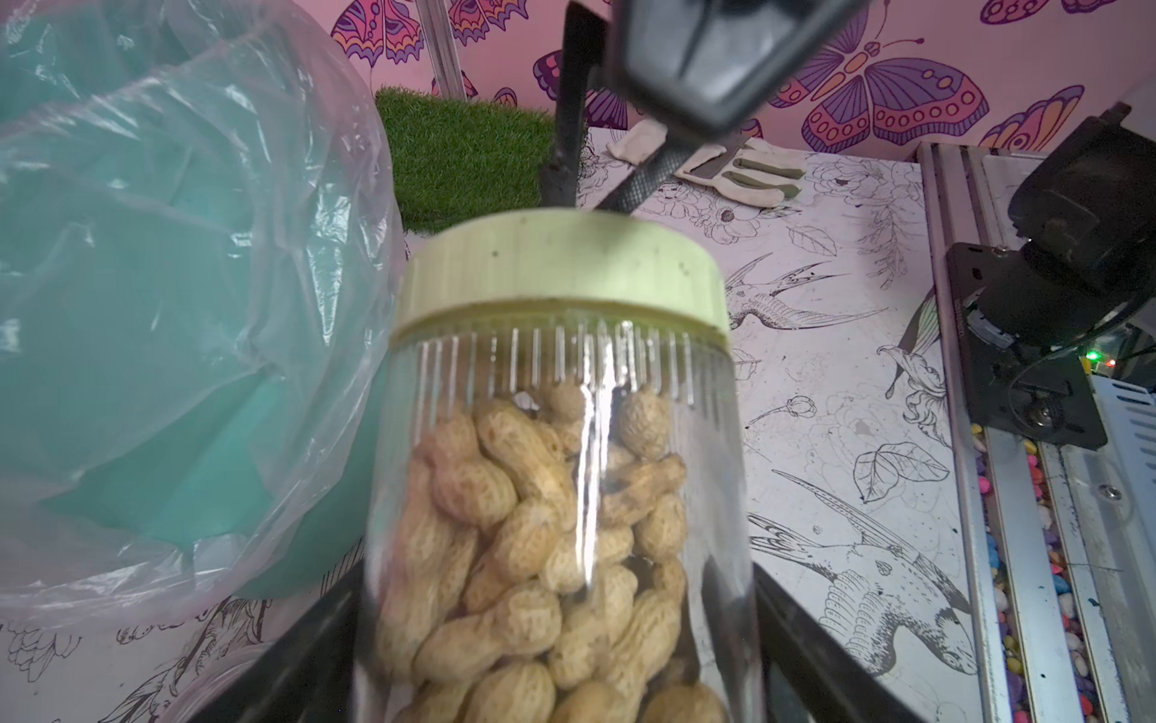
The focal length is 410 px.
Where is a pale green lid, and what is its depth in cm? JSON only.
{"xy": [539, 254], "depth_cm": 6.7}
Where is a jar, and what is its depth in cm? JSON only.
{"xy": [560, 598], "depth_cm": 6.0}
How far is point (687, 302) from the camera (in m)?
0.069
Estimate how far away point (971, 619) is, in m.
0.238
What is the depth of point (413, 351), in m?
0.072
